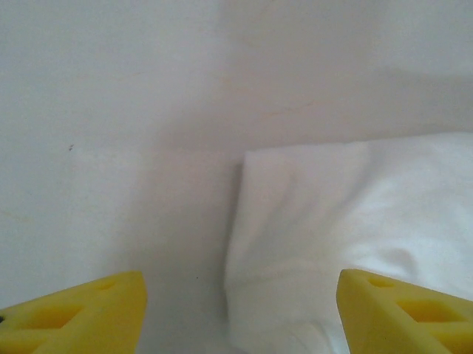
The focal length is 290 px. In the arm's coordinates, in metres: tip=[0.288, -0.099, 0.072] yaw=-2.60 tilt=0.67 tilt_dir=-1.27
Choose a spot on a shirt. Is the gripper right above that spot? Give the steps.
Shirt: at (347, 222)
Where the gripper would land: (221, 266)
Gap right in the image ≈ 0.069 m
Gap up in the image ≈ 0.022 m
Image right, in the arm's axes = (cos(yaw), sin(yaw)) = (cos(-2.60), sin(-2.60)) = (-0.857, -0.516)
Image up, in the arm's axes = (-sin(yaw), cos(yaw)) = (0.516, -0.857)
Move = gap right * image right + gap up * image up = 0.069 * (-0.857, -0.516) + 0.022 * (0.516, -0.857) = (-0.048, -0.054) m
Target = tip + move = (0.288, -0.099) + (-0.048, -0.054) = (0.240, -0.153) m
Distance to move = sqrt((-0.048)^2 + (-0.054)^2) = 0.072 m
Lined up (within 0.02 m)? 0.072 >= 0.02, so no
